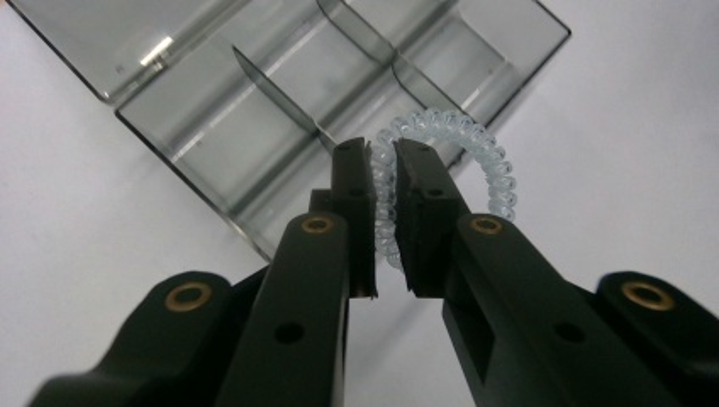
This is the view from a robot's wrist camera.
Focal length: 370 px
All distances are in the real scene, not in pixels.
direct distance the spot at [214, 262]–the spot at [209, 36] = 12.7 centimeters
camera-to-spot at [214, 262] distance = 19.2 centimeters
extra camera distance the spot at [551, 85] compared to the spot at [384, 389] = 3.6 centimeters
